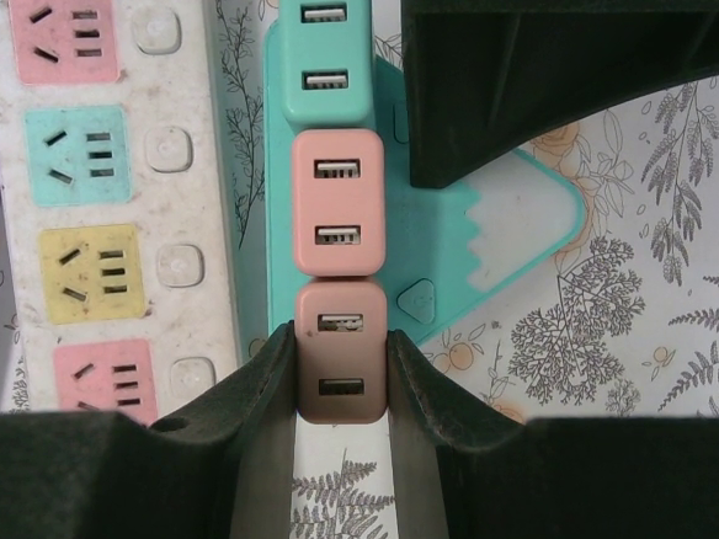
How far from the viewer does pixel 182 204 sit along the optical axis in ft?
0.572

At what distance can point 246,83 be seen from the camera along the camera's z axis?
8.06 inches

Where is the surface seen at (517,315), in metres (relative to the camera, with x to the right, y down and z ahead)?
(0.074, 0.022, 0.227)

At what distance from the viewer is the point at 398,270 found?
0.573 ft

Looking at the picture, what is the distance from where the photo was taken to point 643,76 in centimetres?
11.6

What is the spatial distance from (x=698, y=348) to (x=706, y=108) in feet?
0.386

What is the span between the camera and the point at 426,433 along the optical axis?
6.9cm

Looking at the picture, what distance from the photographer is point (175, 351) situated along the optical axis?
0.579 ft

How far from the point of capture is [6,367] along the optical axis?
196 millimetres

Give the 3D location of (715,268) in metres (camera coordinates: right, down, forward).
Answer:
(0.177, 0.000, 0.241)

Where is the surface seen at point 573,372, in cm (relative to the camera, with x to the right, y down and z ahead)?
(10.3, 4.9, 23.3)

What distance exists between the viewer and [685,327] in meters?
0.240

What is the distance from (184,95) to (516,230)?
0.129 meters

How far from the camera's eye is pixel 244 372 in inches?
4.05

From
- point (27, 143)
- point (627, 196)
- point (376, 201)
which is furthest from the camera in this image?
point (627, 196)

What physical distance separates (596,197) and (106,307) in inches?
8.53

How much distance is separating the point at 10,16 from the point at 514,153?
0.593 feet

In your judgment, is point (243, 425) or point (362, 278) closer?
point (243, 425)

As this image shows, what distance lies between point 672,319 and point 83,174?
10.57 inches

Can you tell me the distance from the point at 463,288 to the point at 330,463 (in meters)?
0.104

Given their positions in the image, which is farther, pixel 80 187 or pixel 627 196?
pixel 627 196

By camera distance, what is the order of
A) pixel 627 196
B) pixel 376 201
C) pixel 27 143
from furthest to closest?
pixel 627 196
pixel 27 143
pixel 376 201
